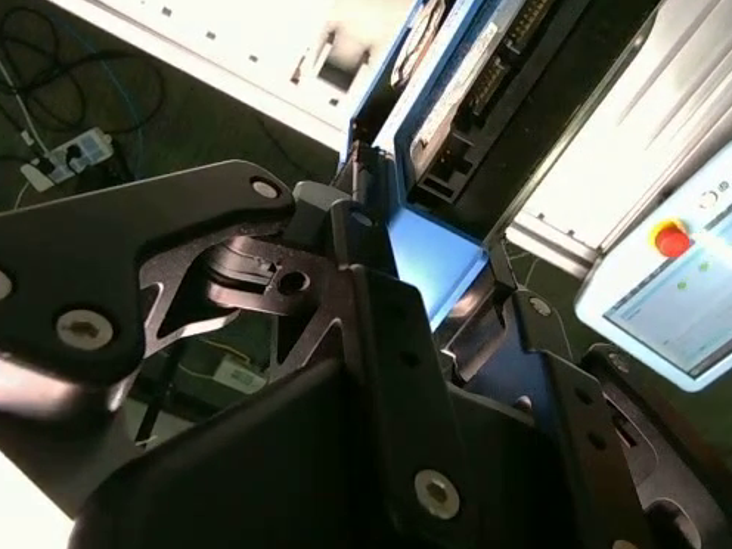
* **the point at (216, 492) z-depth (cm):** 6.2
* **camera depth of the point at (390, 318) (cm):** 9.0
* **nearest pick (the point at (487, 517), the point at (409, 135)):** point at (487, 517)
* **the point at (340, 363) camera distance (cm):** 8.6
* **the point at (5, 42) observed depth (cm):** 128.7
